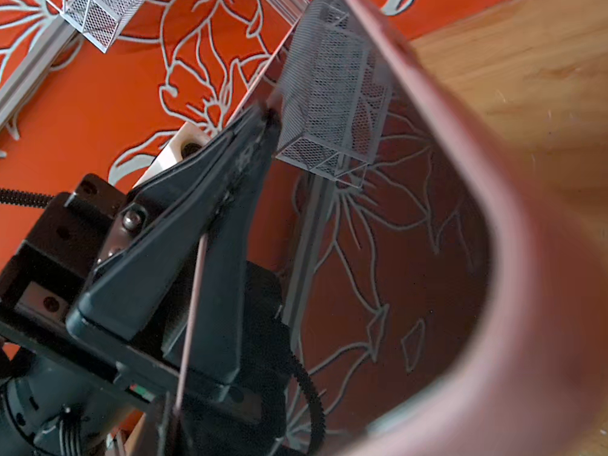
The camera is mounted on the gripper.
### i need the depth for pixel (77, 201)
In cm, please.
14.6 cm

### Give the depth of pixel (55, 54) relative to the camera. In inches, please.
20.5 in

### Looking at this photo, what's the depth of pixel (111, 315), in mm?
119 mm

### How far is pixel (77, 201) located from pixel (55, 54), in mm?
521 mm

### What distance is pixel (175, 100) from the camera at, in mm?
641 mm

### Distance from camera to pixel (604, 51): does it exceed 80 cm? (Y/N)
N

